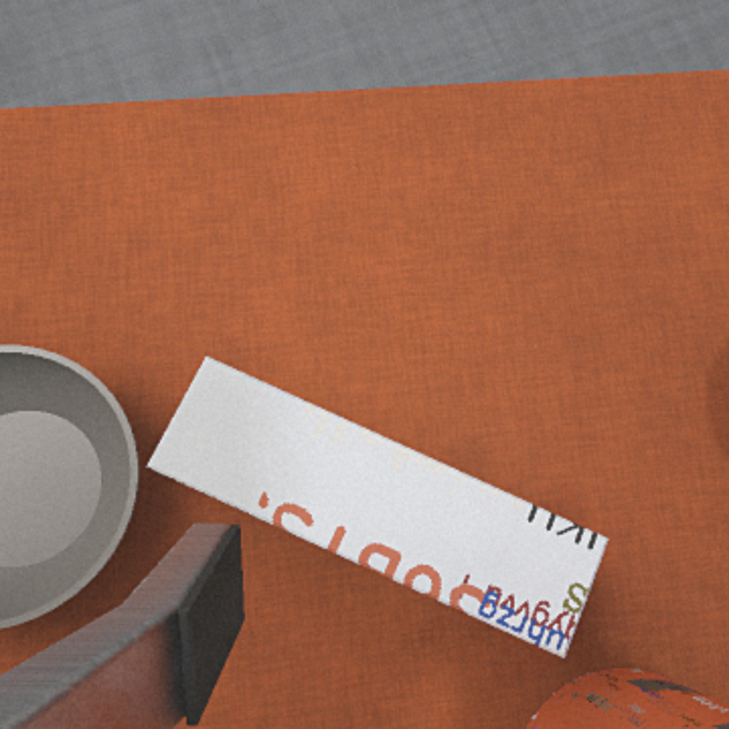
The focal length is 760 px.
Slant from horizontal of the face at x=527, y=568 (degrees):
0°
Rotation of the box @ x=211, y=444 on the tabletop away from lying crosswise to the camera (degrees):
25°
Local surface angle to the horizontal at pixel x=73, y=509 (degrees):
0°
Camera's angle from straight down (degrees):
13°
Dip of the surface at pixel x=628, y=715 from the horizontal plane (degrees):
90°
